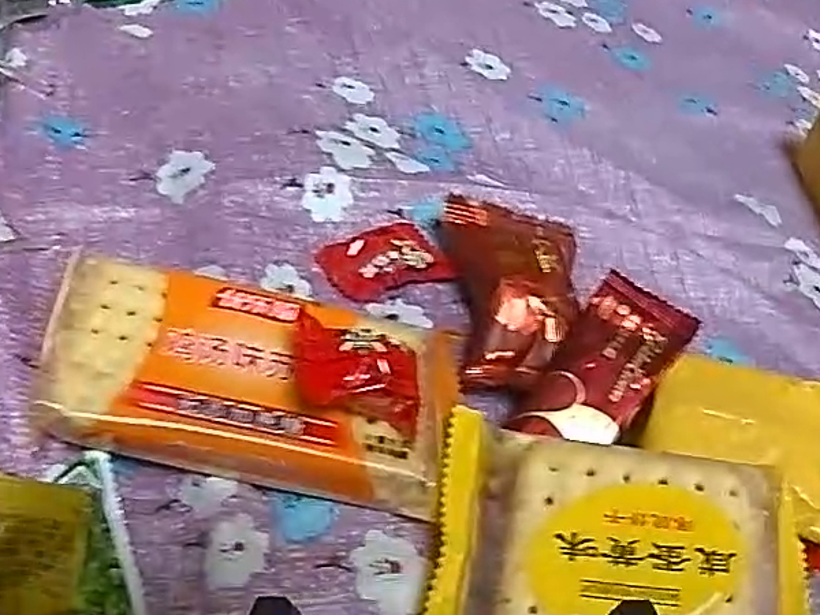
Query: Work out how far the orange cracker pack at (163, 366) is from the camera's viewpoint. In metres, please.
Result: It's roughly 0.212 metres from the lens.
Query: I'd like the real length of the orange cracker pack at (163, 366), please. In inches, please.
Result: I make the orange cracker pack at (163, 366) about 4.4 inches.
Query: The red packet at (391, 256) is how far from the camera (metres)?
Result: Estimated at 0.274 metres.
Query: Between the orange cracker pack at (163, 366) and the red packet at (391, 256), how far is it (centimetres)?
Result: That's roughly 9.2 centimetres.
